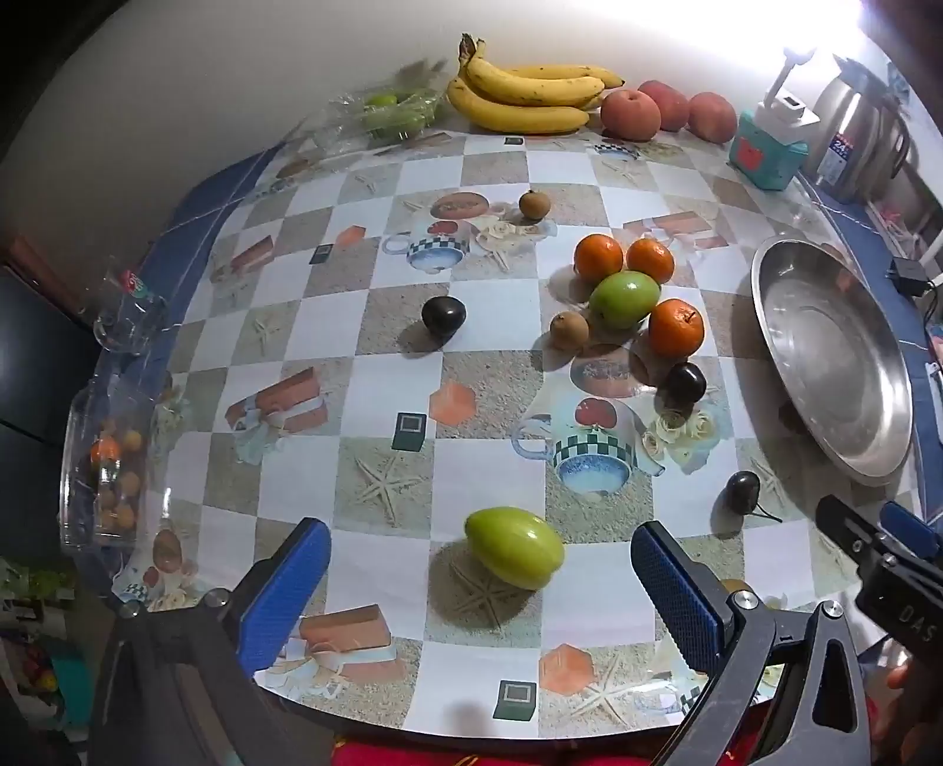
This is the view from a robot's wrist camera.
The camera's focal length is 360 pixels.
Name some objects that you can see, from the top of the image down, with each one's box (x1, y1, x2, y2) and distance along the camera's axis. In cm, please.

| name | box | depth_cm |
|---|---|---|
| yellow banana bunch | [446, 71, 589, 134] | 30.9 |
| small brown longan | [549, 311, 590, 351] | 21.6 |
| green jujube fruit | [464, 507, 564, 590] | 16.6 |

